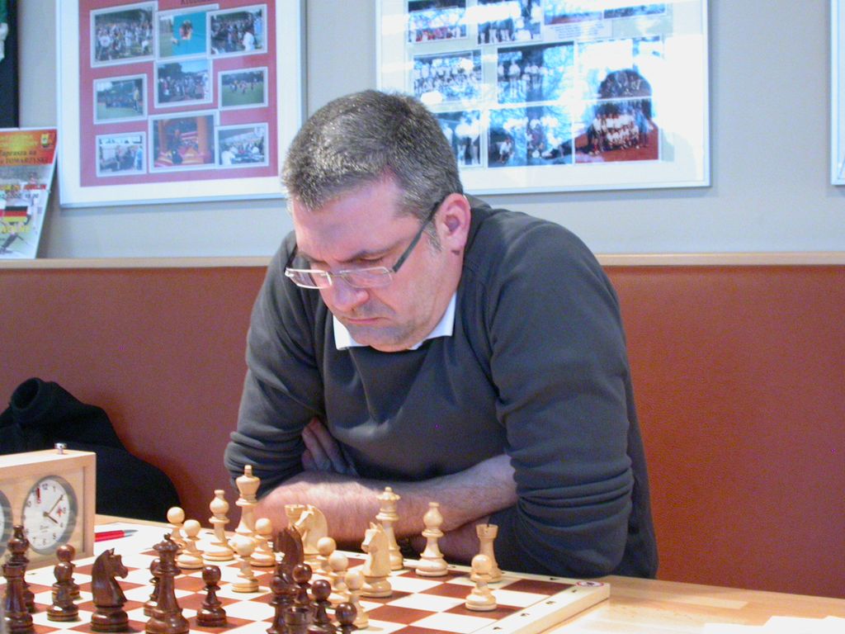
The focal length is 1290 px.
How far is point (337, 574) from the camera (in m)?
1.156
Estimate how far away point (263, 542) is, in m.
1.310
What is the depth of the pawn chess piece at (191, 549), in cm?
130.6
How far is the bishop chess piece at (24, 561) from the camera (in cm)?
111.1
